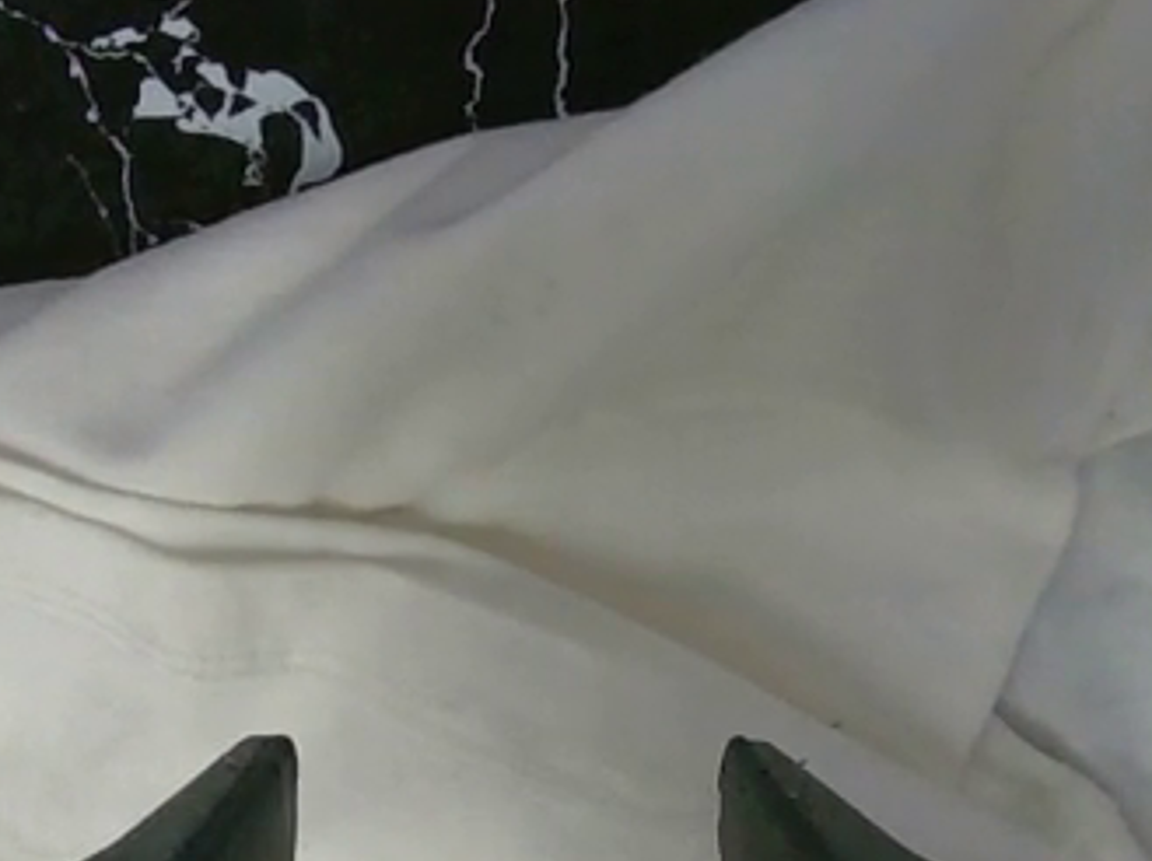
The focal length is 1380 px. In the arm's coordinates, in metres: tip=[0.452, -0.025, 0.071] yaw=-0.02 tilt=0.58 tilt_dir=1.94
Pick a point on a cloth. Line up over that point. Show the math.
Cloth: pixel (1045, 397)
Spot straight below the gripper: (595, 604)
Gap right in the image: about 0.056 m
Gap up in the image: about 0.033 m
Image right, in the arm's axes = (cos(yaw), sin(yaw)) = (cos(-0.02), sin(-0.02)) = (1.000, -0.020)
Image up, in the arm's axes = (-sin(yaw), cos(yaw)) = (0.020, 1.000)
Move = gap right * image right + gap up * image up = 0.056 * (1.000, -0.020) + 0.033 * (0.020, 1.000) = (0.057, 0.032) m
Target = tip + move = (0.452, -0.025) + (0.057, 0.032) = (0.509, 0.007) m
Length of the move = sqrt(0.057^2 + 0.032^2) = 0.065 m
Lined up to begin with (within 0.02 m)? 0.065 >= 0.02, so no
